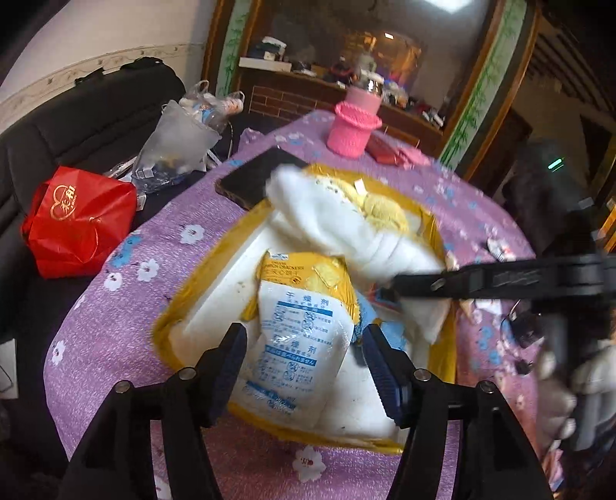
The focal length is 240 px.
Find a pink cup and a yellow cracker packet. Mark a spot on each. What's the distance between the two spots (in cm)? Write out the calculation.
Pink cup: pixel (354, 125), depth ≈ 37.8 cm
Yellow cracker packet: pixel (311, 271), depth ≈ 17.1 cm
Gap across the image ≈ 27.7 cm
Depth gap = 37.8 − 17.1 = 20.7 cm
Distance = √(gap across the image² + depth gap²) = √(27.7² + 20.7²) = 34.6 cm
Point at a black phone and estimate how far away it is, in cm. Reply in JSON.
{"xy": [242, 186], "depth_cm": 25.2}
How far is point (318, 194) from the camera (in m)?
0.173
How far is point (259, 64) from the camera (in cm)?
90.0
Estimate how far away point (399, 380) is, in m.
0.069
